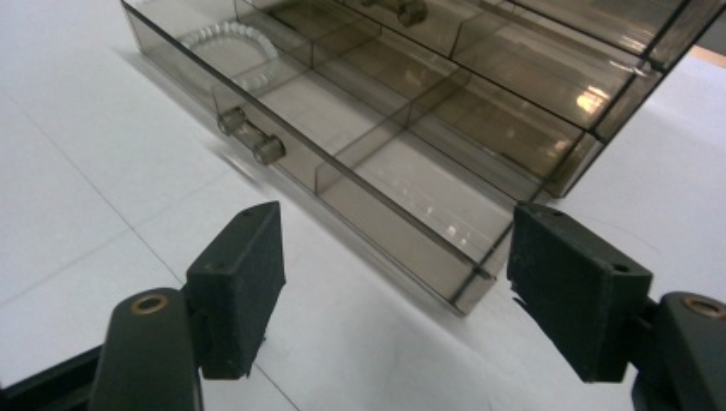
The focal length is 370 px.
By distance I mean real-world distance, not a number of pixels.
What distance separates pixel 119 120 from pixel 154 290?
0.15 metres

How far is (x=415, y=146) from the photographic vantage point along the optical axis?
7.66 inches

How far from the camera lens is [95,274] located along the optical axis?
0.434ft

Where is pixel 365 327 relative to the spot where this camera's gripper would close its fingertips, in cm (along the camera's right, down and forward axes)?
(-0.8, 3.7, 2.0)

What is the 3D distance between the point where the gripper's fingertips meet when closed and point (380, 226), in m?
0.03

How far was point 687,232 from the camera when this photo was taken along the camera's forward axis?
18.2cm

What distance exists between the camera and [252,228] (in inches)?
3.28

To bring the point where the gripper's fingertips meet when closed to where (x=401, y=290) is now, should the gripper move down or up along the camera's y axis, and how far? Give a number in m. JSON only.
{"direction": "down", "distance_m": 0.026}

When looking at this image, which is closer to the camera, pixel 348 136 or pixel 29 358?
pixel 29 358

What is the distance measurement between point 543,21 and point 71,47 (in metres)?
0.25

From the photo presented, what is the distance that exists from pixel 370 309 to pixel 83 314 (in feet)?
0.32

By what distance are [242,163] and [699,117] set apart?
11.78 inches

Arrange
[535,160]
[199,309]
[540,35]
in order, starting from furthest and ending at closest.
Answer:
[535,160] → [540,35] → [199,309]

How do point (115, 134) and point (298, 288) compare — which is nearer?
point (298, 288)

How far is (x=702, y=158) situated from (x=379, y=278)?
0.22m

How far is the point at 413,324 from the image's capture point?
135mm

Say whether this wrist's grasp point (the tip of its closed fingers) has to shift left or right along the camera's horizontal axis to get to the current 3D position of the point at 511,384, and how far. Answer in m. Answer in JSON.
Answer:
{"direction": "right", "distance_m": 0.042}

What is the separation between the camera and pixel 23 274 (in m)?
0.13

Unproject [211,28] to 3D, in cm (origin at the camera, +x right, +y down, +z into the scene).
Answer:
(-9.9, -11.6, 24.3)

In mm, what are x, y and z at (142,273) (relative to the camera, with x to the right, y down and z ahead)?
(-80, 25, 135)

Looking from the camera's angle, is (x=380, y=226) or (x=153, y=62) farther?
(x=153, y=62)

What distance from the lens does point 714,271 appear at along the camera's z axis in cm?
16.9

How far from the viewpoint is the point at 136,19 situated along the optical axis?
0.19 meters

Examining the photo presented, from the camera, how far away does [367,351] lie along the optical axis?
12.7 cm

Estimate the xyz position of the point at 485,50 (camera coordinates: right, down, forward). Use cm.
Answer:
(5.6, -7.0, 16.9)

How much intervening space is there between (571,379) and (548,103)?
0.365ft

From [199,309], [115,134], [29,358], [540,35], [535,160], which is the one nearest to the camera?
[199,309]
